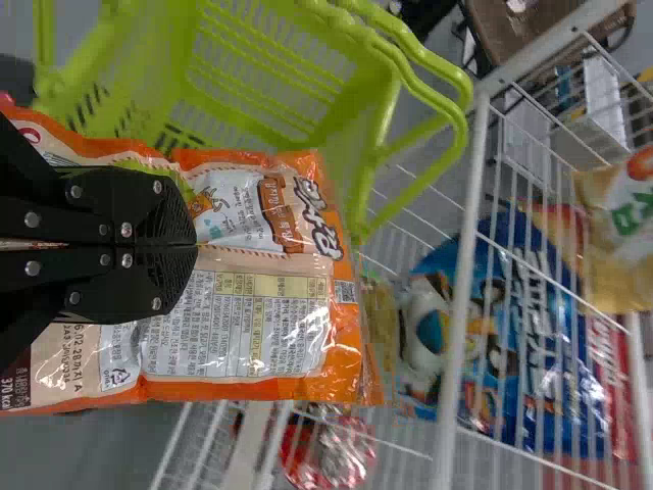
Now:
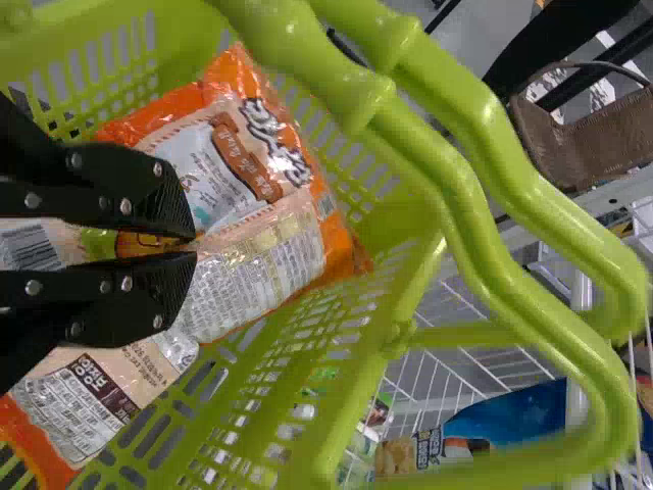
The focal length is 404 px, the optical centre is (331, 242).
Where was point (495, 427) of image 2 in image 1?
[445, 262]
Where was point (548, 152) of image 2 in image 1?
[503, 43]
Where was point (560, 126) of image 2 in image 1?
[516, 14]
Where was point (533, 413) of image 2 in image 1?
hidden
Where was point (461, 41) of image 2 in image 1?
out of view
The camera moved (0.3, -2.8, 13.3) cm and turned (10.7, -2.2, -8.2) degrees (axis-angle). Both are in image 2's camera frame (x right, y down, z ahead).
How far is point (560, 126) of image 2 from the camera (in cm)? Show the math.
Same point in image 1: (516, 14)
Lens distortion: small
Without the rotation = (516, 14) rotated by (-10.7, 2.2, 8.2) degrees = (544, 129)
Shift in x = 544 − 560 = -16 px
Pixels from centre = 544 − 331 = 213 px
Depth = (focal length × move right − pixels from centre × move ahead) ÷ shift = (404 × 0.3 − 213 × 13.3) ÷ (-16) = (121.2 − 2832.9) ÷ (-16) = -2711.7 ÷ (-16) = 169.5 cm
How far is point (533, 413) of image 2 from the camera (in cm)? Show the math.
Same point in image 1: hidden, so can't triangulate
Estimated depth ≈ 35.8 cm
